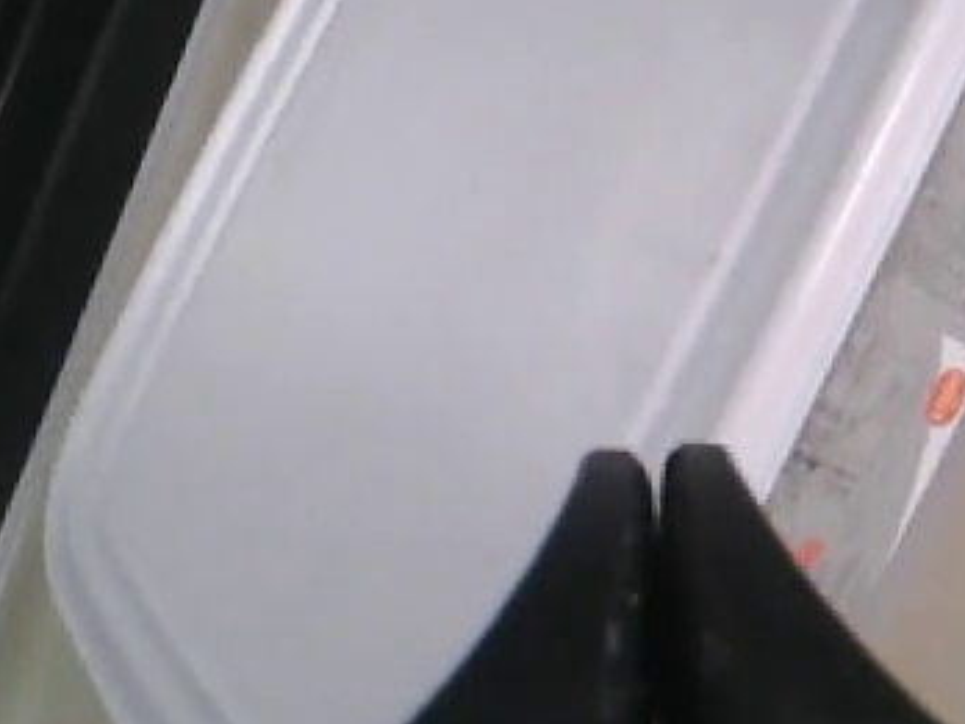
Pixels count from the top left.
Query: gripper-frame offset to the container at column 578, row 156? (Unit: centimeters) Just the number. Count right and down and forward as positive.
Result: [-0.9, -0.9, 7.7]
